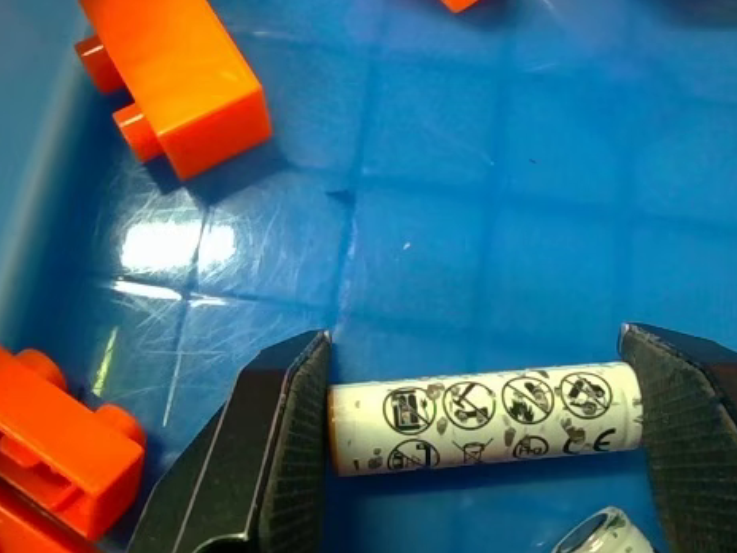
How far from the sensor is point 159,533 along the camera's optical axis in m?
0.062

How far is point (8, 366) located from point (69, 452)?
15 mm

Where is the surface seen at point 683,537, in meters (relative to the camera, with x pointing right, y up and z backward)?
(0.041, -0.034, -0.078)

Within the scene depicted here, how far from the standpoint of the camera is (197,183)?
0.379 feet

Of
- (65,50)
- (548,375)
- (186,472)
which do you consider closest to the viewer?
(186,472)

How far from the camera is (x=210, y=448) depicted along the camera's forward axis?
0.233ft

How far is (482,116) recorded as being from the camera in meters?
0.124

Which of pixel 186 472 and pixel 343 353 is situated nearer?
pixel 186 472

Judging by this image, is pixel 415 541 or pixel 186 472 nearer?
pixel 186 472

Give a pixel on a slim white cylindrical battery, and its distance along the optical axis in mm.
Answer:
(480,420), 94 mm

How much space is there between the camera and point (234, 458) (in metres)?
0.069

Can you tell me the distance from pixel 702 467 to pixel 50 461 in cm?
8.4

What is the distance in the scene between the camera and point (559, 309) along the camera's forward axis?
11.2 centimetres

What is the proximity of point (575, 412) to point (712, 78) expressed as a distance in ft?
0.268

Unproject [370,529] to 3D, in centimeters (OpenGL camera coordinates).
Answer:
(0.0, -4.1, -9.8)

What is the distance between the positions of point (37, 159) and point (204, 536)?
0.080 metres

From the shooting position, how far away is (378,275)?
4.44 inches

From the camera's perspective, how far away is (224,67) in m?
0.105
